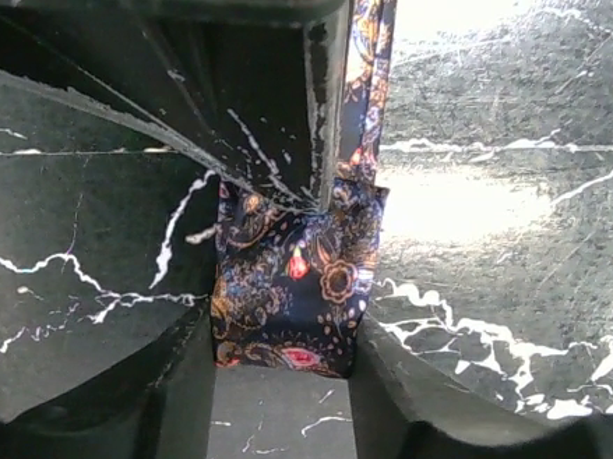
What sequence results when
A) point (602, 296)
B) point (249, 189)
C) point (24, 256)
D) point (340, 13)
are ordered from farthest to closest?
point (602, 296) > point (24, 256) > point (249, 189) > point (340, 13)

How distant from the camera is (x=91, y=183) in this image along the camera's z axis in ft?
0.444

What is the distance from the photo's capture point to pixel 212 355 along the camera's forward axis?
5.09 inches

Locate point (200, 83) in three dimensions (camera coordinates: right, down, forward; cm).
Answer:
(-1.7, -2.3, 8.6)

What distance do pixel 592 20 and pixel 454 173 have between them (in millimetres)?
48

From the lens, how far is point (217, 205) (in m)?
0.141

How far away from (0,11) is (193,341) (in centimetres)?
6.6

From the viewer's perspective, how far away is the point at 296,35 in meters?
0.069

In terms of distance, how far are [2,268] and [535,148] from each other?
14.4 cm

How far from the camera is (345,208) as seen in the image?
0.416 ft

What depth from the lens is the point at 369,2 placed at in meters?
0.116

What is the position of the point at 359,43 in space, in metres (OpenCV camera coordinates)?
(0.011, -0.040, 0.119)

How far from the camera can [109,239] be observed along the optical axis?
141 mm

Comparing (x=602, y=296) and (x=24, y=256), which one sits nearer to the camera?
(x=24, y=256)

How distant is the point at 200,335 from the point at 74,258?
1.91 inches

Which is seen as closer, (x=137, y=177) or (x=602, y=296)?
(x=137, y=177)

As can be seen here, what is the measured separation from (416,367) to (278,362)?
0.141 ft

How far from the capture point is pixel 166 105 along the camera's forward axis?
95 millimetres

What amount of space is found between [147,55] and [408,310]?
105 mm

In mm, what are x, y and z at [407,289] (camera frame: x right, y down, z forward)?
(28, 17, 154)

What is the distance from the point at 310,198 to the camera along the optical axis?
11.8 centimetres

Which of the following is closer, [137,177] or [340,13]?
[340,13]

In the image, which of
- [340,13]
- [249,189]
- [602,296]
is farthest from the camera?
[602,296]
